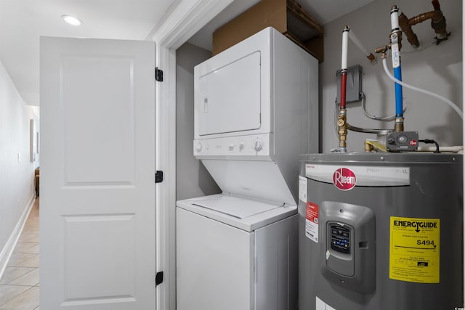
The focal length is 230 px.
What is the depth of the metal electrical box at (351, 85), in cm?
157.9
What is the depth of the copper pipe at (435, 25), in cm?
116.1
